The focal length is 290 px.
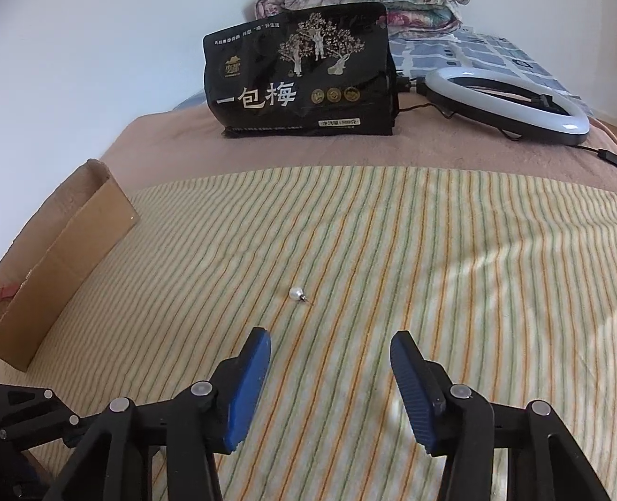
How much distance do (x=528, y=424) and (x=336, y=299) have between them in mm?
129

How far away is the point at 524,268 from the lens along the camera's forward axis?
14.9 centimetres

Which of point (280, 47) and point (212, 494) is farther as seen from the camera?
point (280, 47)

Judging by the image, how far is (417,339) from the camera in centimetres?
14.2

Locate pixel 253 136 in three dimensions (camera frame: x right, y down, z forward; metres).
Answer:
(-0.073, -0.149, 0.352)

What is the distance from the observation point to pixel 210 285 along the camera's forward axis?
0.20 metres

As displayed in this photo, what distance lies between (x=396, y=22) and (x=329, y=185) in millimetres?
900

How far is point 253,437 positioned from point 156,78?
2.734 feet

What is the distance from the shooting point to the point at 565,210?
16.6 cm

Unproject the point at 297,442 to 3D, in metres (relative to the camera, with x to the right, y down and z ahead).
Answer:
(-0.007, 0.095, 0.121)

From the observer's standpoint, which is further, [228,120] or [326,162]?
[228,120]

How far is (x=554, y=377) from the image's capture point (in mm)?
103

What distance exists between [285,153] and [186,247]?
147 millimetres

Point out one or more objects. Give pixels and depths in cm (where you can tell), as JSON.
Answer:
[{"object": "ring light", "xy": [507, 97]}, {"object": "cardboard box", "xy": [57, 256]}, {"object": "black snack bag", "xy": [301, 78], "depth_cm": 28.1}]

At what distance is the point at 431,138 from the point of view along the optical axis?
271mm

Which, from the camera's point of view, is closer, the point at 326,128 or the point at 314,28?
the point at 314,28

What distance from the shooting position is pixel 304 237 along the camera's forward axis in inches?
8.21

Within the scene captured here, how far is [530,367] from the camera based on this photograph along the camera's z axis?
0.11 metres
